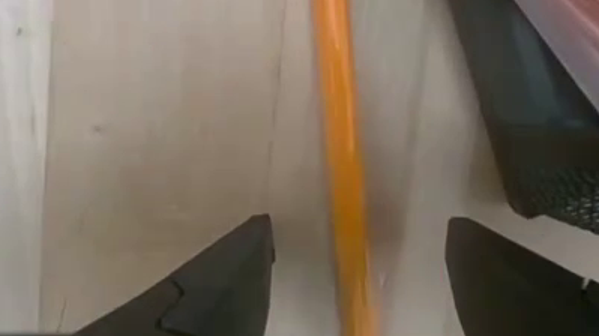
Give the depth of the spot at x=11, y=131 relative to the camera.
About 10.2 cm.
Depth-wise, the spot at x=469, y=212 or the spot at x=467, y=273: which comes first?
The spot at x=467, y=273 is closer.
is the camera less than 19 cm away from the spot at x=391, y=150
Yes
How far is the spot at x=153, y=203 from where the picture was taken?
Roughly 10.6 cm.
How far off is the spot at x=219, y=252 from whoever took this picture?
Close to 8.6 cm.
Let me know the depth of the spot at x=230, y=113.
Close to 10.5 cm.
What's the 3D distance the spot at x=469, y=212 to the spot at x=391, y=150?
~2.4 cm
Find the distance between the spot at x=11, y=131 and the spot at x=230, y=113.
roughly 4.5 cm
